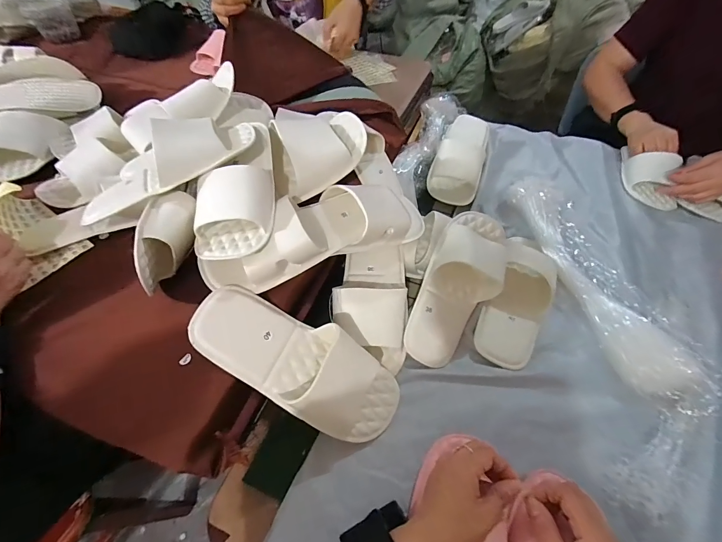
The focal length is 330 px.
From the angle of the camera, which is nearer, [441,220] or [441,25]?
[441,220]

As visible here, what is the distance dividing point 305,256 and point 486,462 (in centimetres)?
29.5

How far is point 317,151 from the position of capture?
18.65 inches

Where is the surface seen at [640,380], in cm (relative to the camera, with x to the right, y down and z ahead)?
(37.5, 14.7, 44.5)

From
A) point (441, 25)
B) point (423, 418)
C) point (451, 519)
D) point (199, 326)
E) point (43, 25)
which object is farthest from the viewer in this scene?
point (441, 25)

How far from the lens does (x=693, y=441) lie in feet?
1.323

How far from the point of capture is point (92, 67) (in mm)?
778

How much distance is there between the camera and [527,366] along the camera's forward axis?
474mm

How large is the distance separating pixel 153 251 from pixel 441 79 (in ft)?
5.907

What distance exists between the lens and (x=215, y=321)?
365 mm

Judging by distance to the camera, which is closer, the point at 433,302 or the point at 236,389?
the point at 236,389

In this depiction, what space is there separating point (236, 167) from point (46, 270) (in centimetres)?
30.7

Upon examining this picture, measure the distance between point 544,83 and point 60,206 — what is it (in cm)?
208.9

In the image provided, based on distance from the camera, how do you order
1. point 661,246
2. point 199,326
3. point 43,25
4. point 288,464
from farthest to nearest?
point 43,25
point 661,246
point 288,464
point 199,326

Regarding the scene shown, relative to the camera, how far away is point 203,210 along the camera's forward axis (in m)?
0.399

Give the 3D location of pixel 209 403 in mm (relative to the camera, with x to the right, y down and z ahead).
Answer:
(-164, 143, 359)

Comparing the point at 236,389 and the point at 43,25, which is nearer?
the point at 236,389

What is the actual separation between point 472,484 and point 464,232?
32.5 centimetres

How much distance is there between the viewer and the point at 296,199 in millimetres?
479

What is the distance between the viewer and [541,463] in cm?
41.8

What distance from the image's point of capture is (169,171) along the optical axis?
0.389m

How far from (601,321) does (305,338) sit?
435 millimetres

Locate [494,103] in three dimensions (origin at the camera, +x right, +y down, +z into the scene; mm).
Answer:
(734, -920, 1821)
